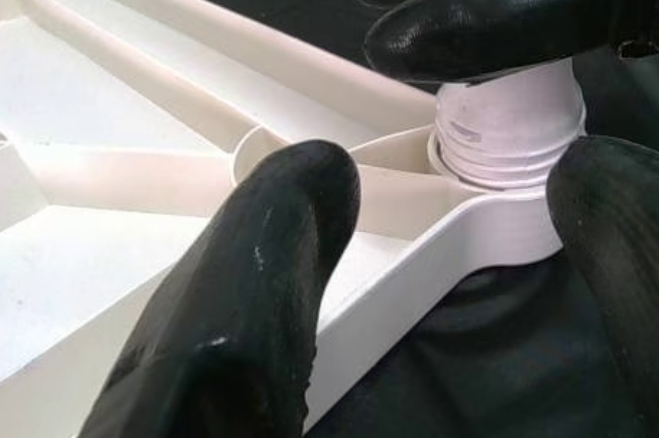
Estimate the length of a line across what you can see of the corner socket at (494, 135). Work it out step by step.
Actual span ~ 5.0 cm
Edges: (429, 149), (584, 116)
Span in pixels = sqrt((584 - 429)**2 + (149 - 116)**2) = 158 px
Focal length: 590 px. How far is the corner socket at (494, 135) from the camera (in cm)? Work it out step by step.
Distance = focal length * actual span / span in pixels = 590 * 5.0 / 158 = 18.7 cm
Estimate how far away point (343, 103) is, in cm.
25.0
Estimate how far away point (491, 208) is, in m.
0.177
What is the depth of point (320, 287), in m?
0.086
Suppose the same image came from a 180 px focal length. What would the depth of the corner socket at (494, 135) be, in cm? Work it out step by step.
Distance = focal length * actual span / span in pixels = 180 * 5.0 / 158 = 5.7 cm
